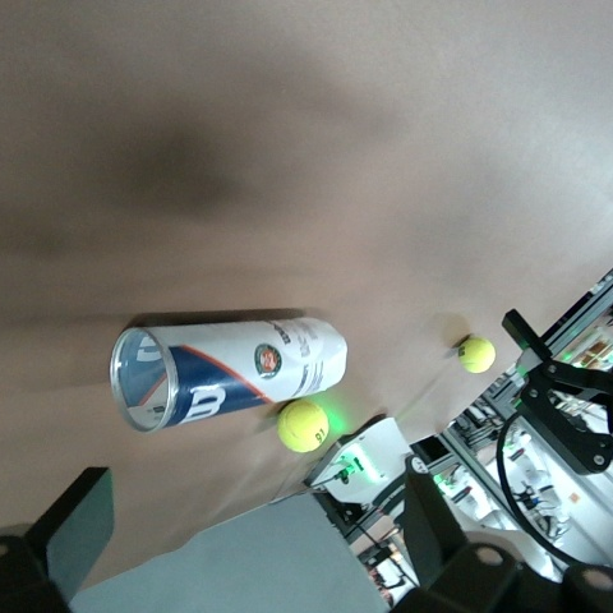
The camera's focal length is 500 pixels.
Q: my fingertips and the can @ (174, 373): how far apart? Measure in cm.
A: 17.0 cm
